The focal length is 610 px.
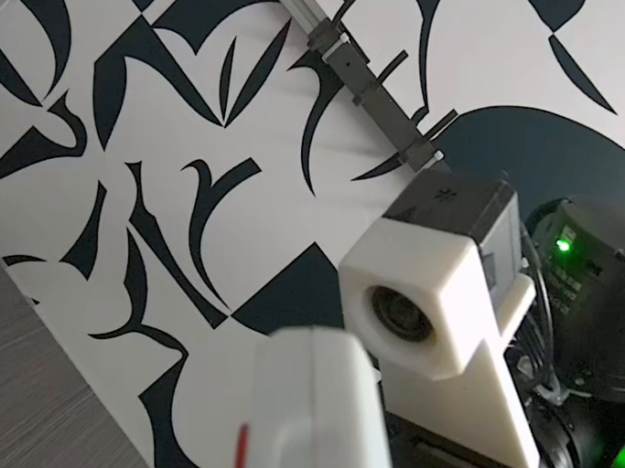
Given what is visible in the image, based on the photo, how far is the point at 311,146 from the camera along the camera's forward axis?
0.702 m

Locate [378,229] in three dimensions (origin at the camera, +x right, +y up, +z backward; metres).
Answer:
(0.017, 0.001, -0.160)

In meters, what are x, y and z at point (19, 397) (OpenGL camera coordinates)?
(-0.290, -0.150, -0.608)

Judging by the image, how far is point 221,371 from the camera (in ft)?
2.462

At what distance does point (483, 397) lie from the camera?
174mm

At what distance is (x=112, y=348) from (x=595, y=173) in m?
0.596

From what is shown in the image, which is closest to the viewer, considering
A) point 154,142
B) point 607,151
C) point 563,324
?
point 563,324

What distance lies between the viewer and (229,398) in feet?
2.471

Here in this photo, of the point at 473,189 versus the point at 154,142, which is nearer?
the point at 473,189

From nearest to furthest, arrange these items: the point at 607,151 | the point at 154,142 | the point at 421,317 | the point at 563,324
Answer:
the point at 421,317 < the point at 563,324 < the point at 607,151 < the point at 154,142

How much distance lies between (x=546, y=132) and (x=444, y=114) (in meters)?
0.109

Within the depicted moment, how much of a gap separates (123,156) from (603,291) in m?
0.630

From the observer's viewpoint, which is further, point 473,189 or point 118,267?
point 118,267

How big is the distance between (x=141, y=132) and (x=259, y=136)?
0.147m

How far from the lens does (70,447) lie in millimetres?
622

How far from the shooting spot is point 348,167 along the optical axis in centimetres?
69.7

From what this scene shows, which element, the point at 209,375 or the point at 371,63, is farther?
the point at 209,375

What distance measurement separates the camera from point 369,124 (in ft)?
2.256

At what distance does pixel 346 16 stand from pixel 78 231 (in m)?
0.407

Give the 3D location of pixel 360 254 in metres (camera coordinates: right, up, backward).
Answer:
(0.012, -0.005, -0.158)

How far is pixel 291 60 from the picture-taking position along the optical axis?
0.694 m

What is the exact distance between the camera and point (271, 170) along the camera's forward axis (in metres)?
0.713

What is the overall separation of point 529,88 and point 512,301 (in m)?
0.546
